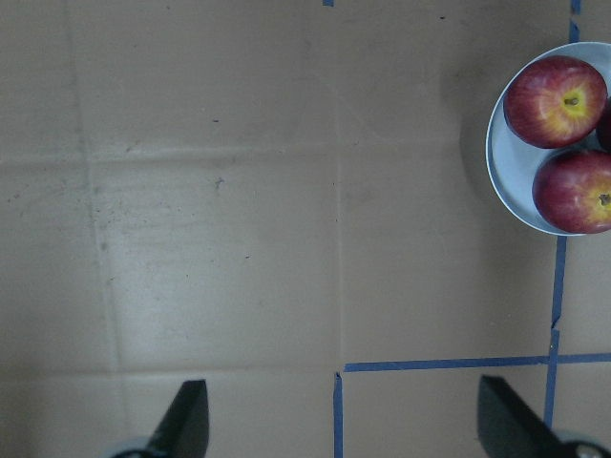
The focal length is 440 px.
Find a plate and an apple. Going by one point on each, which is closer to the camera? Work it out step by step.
Plate: at (514, 161), depth ≈ 43.6 cm
Apple: at (555, 100), depth ≈ 36.5 cm
Compare the depths: 36.5 < 43.6
Closer: apple
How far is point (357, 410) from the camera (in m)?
0.49
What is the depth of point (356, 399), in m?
0.49
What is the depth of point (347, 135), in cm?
44.0
